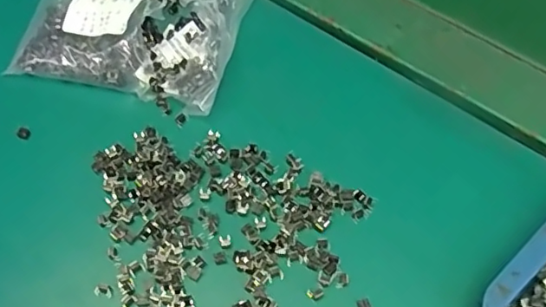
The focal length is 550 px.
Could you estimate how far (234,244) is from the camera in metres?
0.315

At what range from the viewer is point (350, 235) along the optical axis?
1.068ft

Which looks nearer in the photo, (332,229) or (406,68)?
(332,229)

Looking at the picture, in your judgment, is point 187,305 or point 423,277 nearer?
point 187,305

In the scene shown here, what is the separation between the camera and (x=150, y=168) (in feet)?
1.100

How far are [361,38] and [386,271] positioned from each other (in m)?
0.165

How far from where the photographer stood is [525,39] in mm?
421

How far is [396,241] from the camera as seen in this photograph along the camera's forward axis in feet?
1.096

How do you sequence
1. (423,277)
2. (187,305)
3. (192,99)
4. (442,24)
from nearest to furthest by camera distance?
(187,305), (423,277), (192,99), (442,24)

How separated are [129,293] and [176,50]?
0.172 metres

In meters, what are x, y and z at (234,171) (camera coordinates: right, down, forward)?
(-0.024, 0.012, 0.339)

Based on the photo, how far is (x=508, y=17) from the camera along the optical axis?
1.423 feet

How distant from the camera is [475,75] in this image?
1.260ft

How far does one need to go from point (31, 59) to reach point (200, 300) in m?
0.199

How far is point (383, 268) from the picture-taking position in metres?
0.320

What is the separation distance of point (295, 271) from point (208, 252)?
5.1cm

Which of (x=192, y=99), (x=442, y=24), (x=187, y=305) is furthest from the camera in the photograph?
(x=442, y=24)

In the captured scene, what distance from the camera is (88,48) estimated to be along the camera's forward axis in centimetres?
36.4

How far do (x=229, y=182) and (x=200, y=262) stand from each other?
0.173ft

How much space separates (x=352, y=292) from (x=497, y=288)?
7.3cm

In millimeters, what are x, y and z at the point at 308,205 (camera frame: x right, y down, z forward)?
(21, 31, 330)

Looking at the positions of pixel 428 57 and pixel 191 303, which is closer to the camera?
pixel 191 303

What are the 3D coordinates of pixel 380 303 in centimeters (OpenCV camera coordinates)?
(5.9, 8.4, 30.6)
